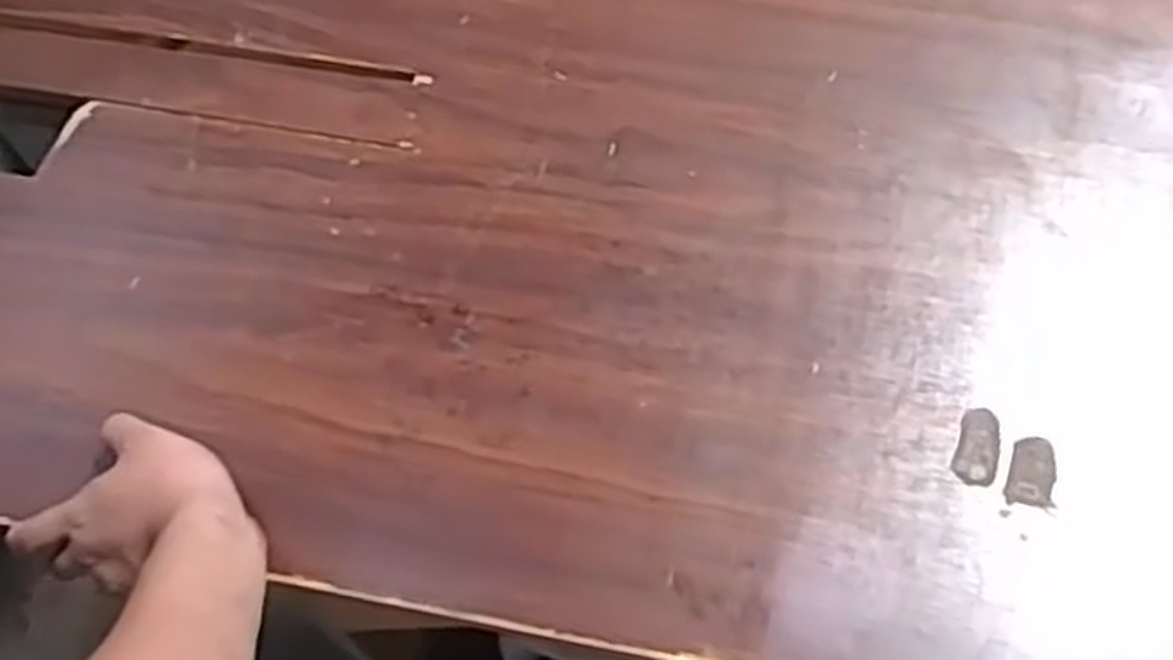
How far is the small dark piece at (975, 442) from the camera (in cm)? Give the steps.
Endpoints: (984, 407), (969, 485)
Real size: about 4.3 cm
Size in pixels = sqrt((984 - 969)^2 + (485 - 407)^2) = 79 px
Focal length: about 1120 px
Depth = focal length * real size / size in pixels = 1120 * 4.3 / 79 = 61.0 cm
